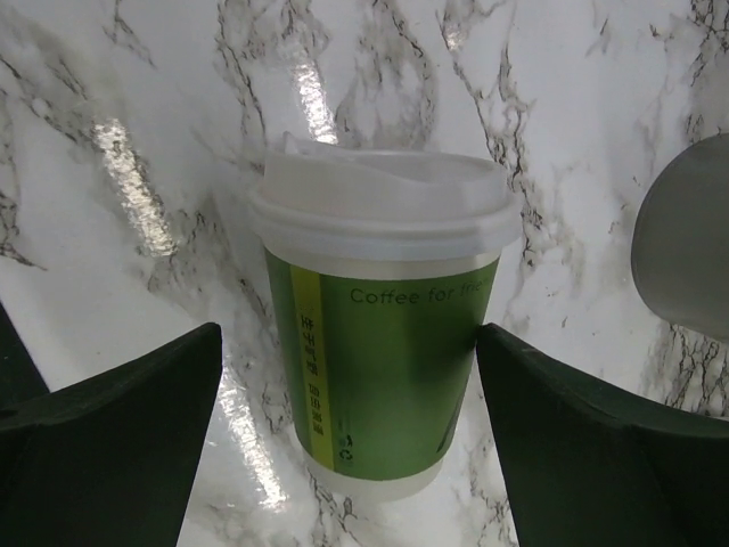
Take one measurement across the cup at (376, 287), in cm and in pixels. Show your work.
Real size ≈ 13.4 cm
Edges: (352, 495), (392, 151)
Size in pixels = √((392 - 352)² + (495 - 151)²) = 346 px
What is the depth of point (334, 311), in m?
0.124
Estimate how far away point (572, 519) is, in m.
0.081
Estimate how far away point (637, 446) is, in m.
0.061
